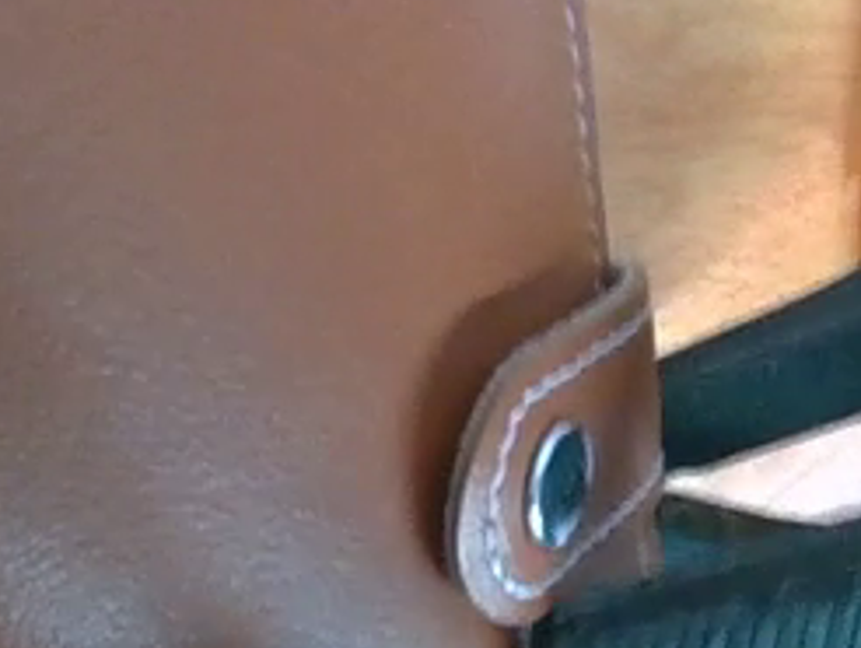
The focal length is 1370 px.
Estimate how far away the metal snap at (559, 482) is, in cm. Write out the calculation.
Real size ≈ 1.0 cm
Opposite edges: (550, 549), (568, 420)
Size in the image = √((568 - 550)² + (549 - 420)²) = 130 px
Depth = focal length × real size / size in the image = 1370 × 1.0 / 130 = 10.5 cm
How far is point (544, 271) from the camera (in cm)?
10.5
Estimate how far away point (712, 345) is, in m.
0.132
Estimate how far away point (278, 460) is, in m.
0.090
